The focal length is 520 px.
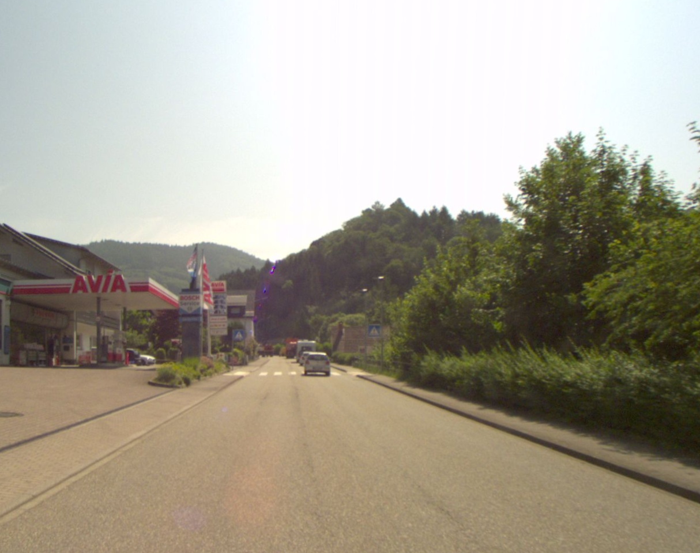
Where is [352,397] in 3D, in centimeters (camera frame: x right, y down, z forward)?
(-6, 466, 2026)

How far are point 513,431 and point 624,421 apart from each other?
286cm

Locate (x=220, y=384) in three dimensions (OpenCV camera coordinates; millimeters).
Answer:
(-6219, 5075, 23689)

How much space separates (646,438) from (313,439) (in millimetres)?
5431

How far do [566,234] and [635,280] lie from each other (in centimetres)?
594

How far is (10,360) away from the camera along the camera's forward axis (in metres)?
25.5

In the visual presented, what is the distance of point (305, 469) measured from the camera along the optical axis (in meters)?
7.49

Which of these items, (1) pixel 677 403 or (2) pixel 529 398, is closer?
(1) pixel 677 403

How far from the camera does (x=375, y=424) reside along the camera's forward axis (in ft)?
41.7

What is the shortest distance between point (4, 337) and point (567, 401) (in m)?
26.6

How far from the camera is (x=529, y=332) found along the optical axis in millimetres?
18124

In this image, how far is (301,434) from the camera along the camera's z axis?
10.7 m

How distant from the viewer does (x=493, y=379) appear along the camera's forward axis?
14.9m

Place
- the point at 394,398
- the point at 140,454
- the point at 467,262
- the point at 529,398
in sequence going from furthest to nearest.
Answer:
the point at 467,262
the point at 394,398
the point at 529,398
the point at 140,454

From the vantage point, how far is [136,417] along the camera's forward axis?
12.0 meters

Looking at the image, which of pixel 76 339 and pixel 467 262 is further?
pixel 76 339

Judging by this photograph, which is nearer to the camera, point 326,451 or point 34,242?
point 326,451

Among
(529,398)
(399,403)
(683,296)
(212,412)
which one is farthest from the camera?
(399,403)

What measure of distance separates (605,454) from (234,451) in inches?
248

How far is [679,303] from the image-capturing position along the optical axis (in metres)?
9.23

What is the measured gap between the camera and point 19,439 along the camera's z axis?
8.27m

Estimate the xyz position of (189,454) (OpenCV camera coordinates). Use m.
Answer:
(-2.70, 2.96, 8.15)

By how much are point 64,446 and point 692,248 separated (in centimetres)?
1118
